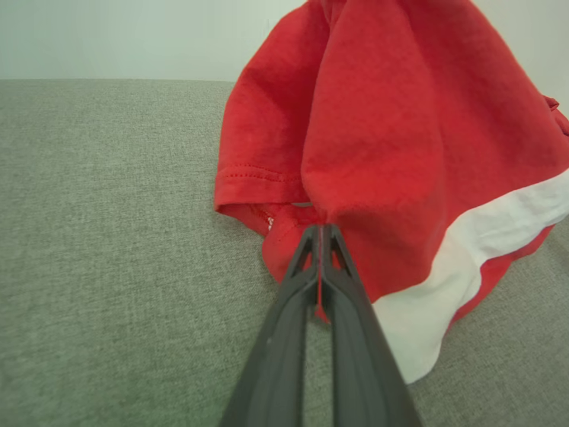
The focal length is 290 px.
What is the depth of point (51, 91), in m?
0.240
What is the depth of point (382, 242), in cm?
12.0
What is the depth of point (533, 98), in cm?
13.7
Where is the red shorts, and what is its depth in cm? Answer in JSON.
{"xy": [399, 118], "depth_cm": 12.4}
